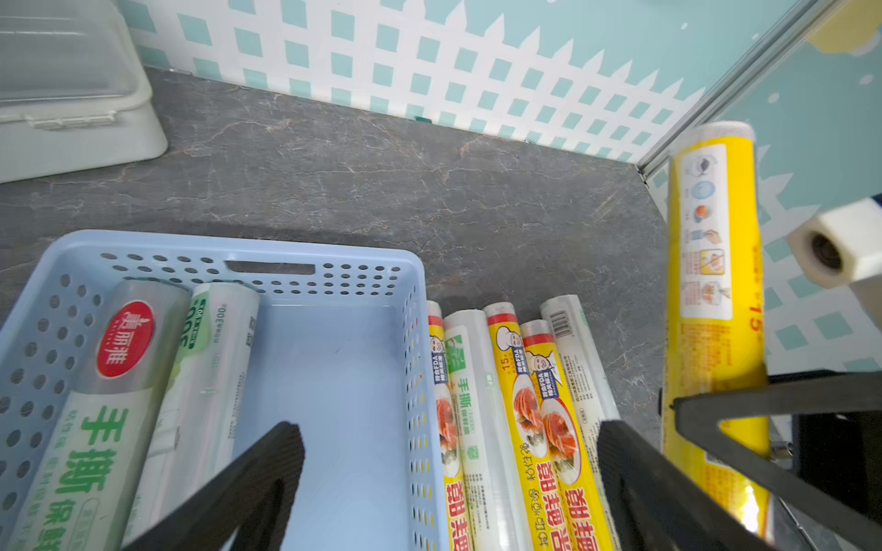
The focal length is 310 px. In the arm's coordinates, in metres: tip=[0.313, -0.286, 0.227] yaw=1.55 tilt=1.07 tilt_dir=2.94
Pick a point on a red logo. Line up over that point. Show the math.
Red logo: at (127, 335)
Spot straight below the gripper: (369, 467)
Error right in the image ~ -0.185 m
Error up in the image ~ 0.072 m
Image right, in the arm's axes = (cos(yaw), sin(yaw)) = (cos(1.55), sin(1.55)) = (0.021, 1.000)
Image up, in the arm's axes = (-sin(yaw), cos(yaw)) = (-1.000, 0.021)
Move = error right * image right + error up * image up = -0.185 * (0.021, 1.000) + 0.072 * (-1.000, 0.021) = (-0.076, -0.183) m
New position = tip + move = (0.313, -0.286) + (-0.076, -0.183) = (0.237, -0.469) m
Distance to move = sqrt((-0.076)**2 + (-0.183)**2) = 0.198 m
Lined up before the move (within 0.02 m)? 0.198 >= 0.02, so no
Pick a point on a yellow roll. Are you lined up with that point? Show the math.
Yellow roll: at (715, 253)
Spot straight below the gripper: (369, 467)
Error right in the image ~ 0.133 m
Error up in the image ~ 0.078 m
Image right, in the arm's axes = (cos(yaw), sin(yaw)) = (cos(1.55), sin(1.55)) = (0.021, 1.000)
Image up, in the arm's axes = (-sin(yaw), cos(yaw)) = (-1.000, 0.021)
Move = error right * image right + error up * image up = 0.133 * (0.021, 1.000) + 0.078 * (-1.000, 0.021) = (-0.075, 0.135) m
New position = tip + move = (0.313, -0.286) + (-0.075, 0.135) = (0.238, -0.151) m
Distance to move = sqrt((-0.075)**2 + 0.135**2) = 0.154 m
Lined up (within 0.02 m)? 0.154 >= 0.02, so no
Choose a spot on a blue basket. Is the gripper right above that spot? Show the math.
Blue basket: at (338, 368)
Spot straight below the gripper: (369, 467)
Error right in the image ~ -0.040 m
Error up in the image ~ 0.074 m
Image right, in the arm's axes = (cos(yaw), sin(yaw)) = (cos(1.55), sin(1.55)) = (0.021, 1.000)
Image up, in the arm's axes = (-sin(yaw), cos(yaw)) = (-1.000, 0.021)
Move = error right * image right + error up * image up = -0.040 * (0.021, 1.000) + 0.074 * (-1.000, 0.021) = (-0.075, -0.038) m
New position = tip + move = (0.313, -0.286) + (-0.075, -0.038) = (0.238, -0.324) m
Distance to move = sqrt((-0.075)**2 + (-0.038)**2) = 0.084 m
Lined up (within 0.02 m)? 0.084 >= 0.02, so no
